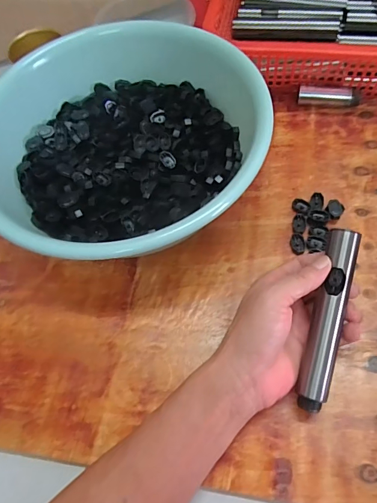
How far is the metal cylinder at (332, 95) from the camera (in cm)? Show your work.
Edge pixels: (297, 95), (359, 98)
True size ≈ 7.6 cm
Apparent size = √((359 - 297)² + (98 - 95)²) = 62 px
Focal length ≈ 390 px
Depth = focal length × true size / apparent size = 390 × 7.6 / 62 = 47.8 cm
